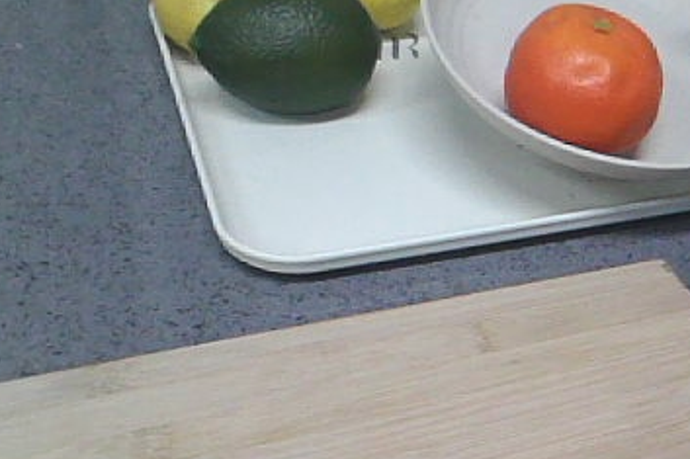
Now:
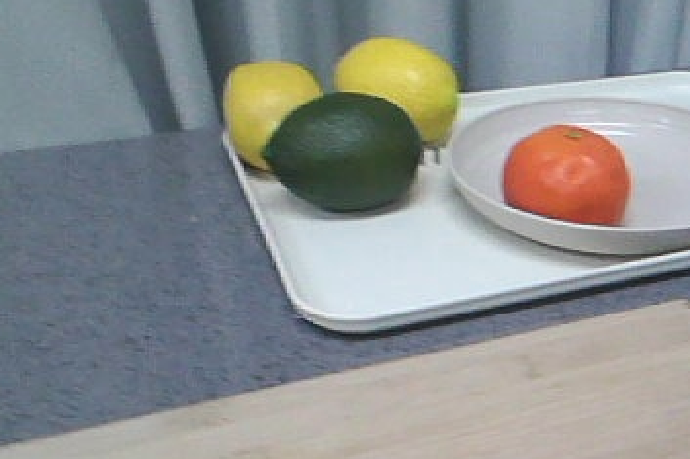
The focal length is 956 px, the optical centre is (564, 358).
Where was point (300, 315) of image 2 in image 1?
[223, 247]
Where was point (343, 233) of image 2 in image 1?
[280, 142]
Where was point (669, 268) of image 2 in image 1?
[644, 214]
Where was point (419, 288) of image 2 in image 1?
[363, 219]
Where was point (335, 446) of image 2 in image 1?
[254, 427]
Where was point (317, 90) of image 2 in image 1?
out of view
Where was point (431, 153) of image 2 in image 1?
[390, 45]
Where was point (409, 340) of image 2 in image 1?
[349, 285]
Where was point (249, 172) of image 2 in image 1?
[176, 56]
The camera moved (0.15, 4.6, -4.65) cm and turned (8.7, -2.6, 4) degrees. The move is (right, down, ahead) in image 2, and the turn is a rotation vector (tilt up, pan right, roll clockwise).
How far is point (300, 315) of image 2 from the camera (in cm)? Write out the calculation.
Match in image 1: (223, 247)
Lens distortion: small
Corrected for the turn = (223, 247) rotated by (-8.7, 2.6, -4) degrees = (271, 415)
Shift in y = 415 - 315 = 100 px
Pixels from centre = 415 - 358 = 57 px
Depth = (focal length × move down - pixels from centre × move ahead) / shift = (956 × 4.6 - 57 × (-4.65)) / 100 = (4397.6 - (-265.05)) / 100 = 4662.65 / 100 = 46.6 cm
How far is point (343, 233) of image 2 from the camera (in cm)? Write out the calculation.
Match in image 1: (280, 142)
Lens distortion: small
Corrected for the turn = (280, 142) rotated by (-8.7, 2.6, -4) degrees = (323, 310)
Shift in y = 310 - 233 = 77 px
Pixels from centre = 310 - 358 = -48 px
Depth = (focal length × move down - pixels from centre × move ahead) / shift = (956 × 4.6 - (-48) × (-4.65)) / 77 = (4397.6 - 223.2) / 77 = 4174.4 / 77 = 54.2 cm
